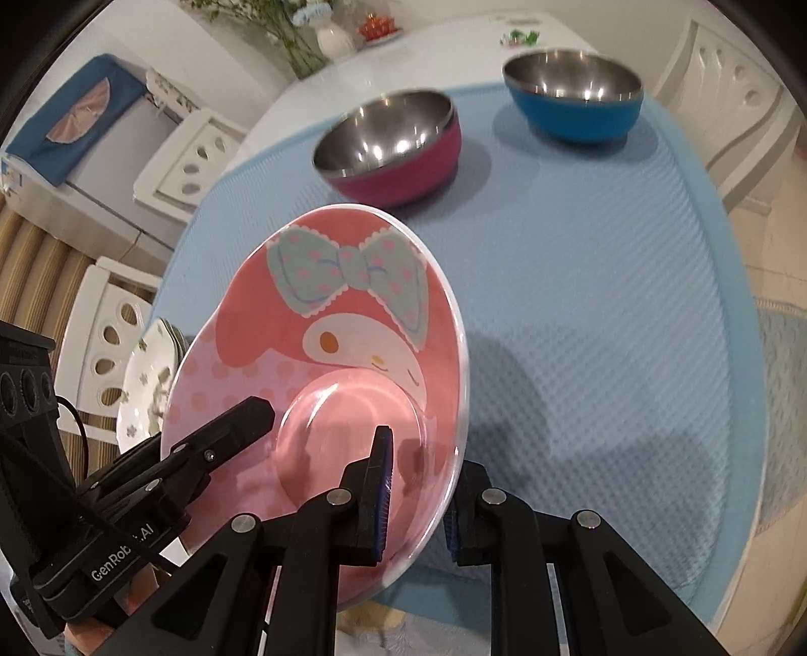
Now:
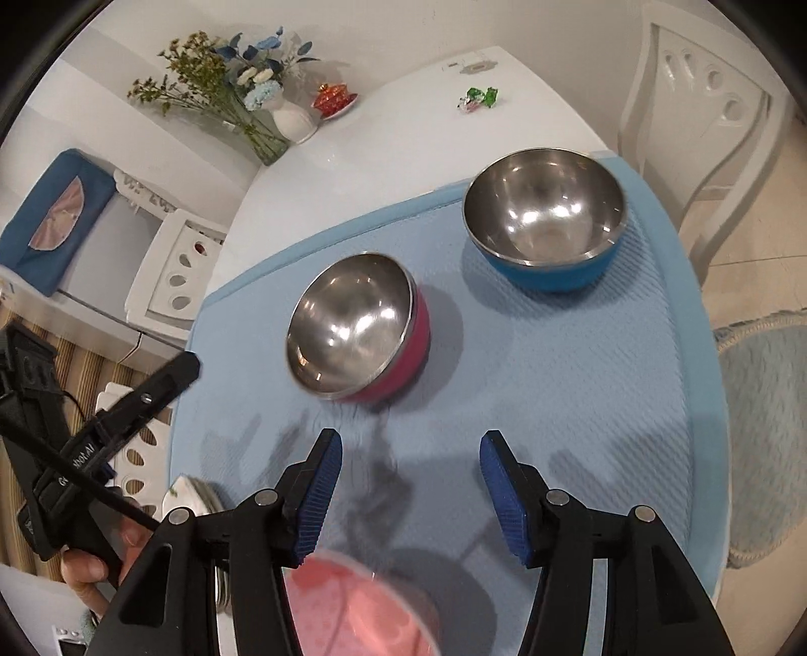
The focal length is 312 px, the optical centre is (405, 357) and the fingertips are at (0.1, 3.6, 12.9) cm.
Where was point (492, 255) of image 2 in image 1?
[526, 93]
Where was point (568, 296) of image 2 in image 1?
[592, 151]
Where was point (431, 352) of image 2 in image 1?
[458, 179]
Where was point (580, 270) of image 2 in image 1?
[605, 112]
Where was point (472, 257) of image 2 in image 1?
[504, 122]
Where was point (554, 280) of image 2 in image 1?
[581, 123]
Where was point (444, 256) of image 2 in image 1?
[477, 121]
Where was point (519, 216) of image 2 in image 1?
[551, 91]
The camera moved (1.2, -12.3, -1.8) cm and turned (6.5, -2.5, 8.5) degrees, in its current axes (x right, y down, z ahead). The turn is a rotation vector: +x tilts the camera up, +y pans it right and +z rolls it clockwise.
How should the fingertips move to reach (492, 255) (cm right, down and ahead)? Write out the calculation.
In image 1: (526, 93)
Lens distortion: too large to triangulate
Depth: about 19.1 cm
Right of the camera: about 5.7 cm
Down from the camera: about -6.7 cm
From the fingertips = (right, down, depth) - fingertips = (5.7, -6.7, 19.1) - (0.1, 3.6, 12.9) = (5.6, -10.3, 6.2) cm
Is that point where the fingertips would close? no
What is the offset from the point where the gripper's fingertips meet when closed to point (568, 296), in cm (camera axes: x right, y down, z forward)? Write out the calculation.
In image 1: (592, 151)
Lens distortion: too large to triangulate
Depth: about 21.6 cm
Right of the camera: about 12.7 cm
Down from the camera: about -4.8 cm
From the fingertips = (right, down, depth) - fingertips = (12.7, -4.8, 21.6) - (0.1, 3.6, 12.9) = (12.6, -8.4, 8.7) cm
Is that point where the fingertips would close? no
